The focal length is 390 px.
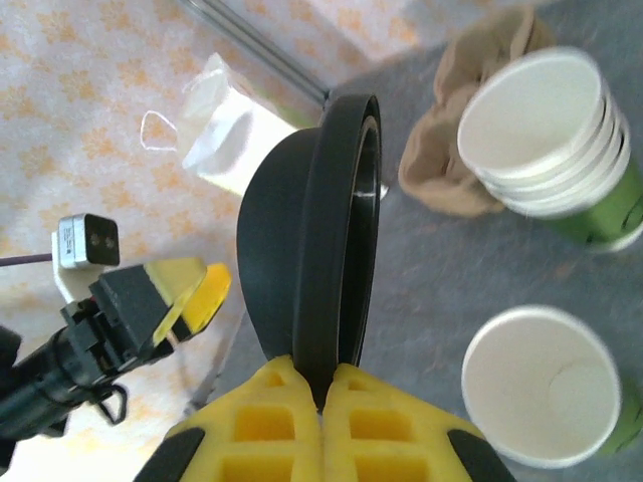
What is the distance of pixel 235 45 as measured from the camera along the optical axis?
2.631 ft

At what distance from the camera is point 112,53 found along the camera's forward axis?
0.676 meters

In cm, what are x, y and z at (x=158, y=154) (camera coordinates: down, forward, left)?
(-15.6, 73.0, 31.2)

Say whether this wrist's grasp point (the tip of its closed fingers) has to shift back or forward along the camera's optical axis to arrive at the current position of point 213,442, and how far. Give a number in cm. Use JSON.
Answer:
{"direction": "back", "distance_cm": 3.3}

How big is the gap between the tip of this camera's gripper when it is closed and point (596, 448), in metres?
0.185

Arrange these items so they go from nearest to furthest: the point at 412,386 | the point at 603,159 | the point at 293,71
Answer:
the point at 603,159 < the point at 412,386 < the point at 293,71

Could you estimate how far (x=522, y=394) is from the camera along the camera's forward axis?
265mm

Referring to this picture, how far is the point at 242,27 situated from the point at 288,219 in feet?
2.694

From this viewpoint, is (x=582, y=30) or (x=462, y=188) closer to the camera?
(x=462, y=188)

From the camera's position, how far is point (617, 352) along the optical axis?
293mm

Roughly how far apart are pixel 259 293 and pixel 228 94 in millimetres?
386

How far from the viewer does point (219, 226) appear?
80.9 cm

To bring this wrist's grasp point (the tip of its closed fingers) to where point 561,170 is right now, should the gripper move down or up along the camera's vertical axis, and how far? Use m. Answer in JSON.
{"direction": "up", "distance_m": 0.074}

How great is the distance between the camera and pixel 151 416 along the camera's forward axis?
2.464 feet

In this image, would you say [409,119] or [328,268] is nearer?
[328,268]

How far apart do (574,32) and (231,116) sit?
0.395 m

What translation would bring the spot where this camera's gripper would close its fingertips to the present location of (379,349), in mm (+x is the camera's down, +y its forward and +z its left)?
(99, 376, -64)

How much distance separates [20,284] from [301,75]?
2.165 feet

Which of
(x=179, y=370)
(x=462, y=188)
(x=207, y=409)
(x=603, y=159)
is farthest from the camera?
(x=179, y=370)

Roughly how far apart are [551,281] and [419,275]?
5.82 inches

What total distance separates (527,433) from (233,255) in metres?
0.681

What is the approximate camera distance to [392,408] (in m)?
0.070

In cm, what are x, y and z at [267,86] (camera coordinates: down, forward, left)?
(-32.8, 85.1, 12.6)

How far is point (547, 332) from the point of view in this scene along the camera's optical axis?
24.2 centimetres

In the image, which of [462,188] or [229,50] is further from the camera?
[229,50]

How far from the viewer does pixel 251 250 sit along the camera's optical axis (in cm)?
10.1

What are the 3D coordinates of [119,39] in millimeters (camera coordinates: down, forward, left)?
(-347, 680, 361)
